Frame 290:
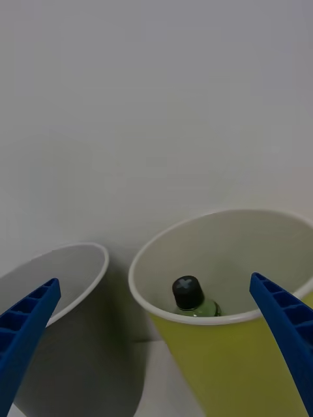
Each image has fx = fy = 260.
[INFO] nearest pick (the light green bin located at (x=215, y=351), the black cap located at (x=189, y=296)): light green bin
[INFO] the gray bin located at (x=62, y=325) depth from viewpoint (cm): 26.6
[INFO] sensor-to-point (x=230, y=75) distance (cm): 30.0
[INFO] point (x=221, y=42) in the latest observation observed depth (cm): 29.0
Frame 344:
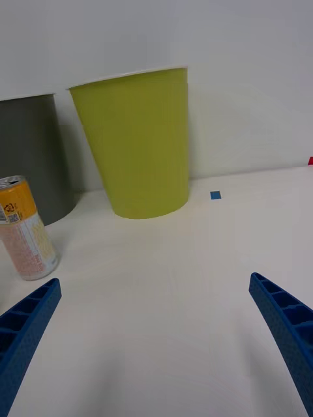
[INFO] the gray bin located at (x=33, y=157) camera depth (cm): 44.1
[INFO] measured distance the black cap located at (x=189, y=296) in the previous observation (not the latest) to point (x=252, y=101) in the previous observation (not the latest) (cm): 23.8
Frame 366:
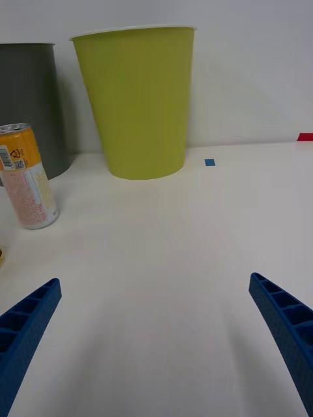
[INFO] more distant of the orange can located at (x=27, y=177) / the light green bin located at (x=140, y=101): light green bin
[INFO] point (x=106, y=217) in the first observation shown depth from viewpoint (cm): 39.9
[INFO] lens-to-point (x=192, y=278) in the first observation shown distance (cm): 27.8
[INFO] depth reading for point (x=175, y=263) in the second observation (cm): 33.2
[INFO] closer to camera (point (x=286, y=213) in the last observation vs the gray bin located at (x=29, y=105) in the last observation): point (x=286, y=213) in the last observation
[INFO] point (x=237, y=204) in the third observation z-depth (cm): 37.5
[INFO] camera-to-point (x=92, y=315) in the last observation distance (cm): 23.0
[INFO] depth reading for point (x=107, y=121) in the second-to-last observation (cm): 37.7
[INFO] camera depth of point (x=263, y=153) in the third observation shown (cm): 54.4
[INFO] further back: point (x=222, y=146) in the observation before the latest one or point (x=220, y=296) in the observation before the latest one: point (x=222, y=146) in the observation before the latest one
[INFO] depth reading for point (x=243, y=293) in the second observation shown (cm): 27.0
